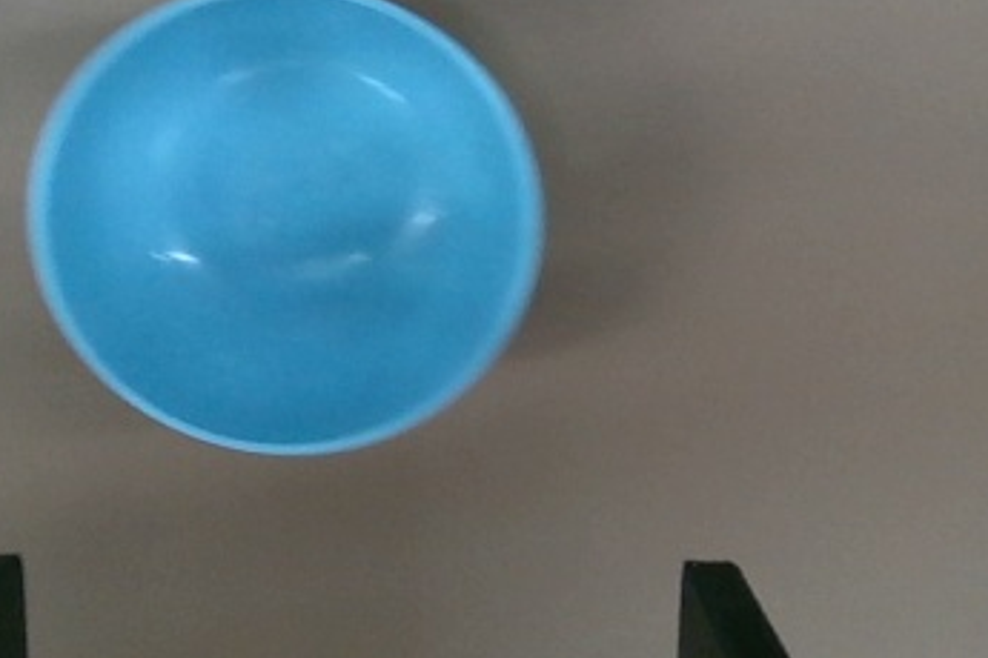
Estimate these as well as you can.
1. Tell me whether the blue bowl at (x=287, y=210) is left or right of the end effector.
left
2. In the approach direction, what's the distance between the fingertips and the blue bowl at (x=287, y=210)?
about 17.8 cm
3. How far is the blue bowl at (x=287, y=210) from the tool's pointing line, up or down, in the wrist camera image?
up: 3.4 cm
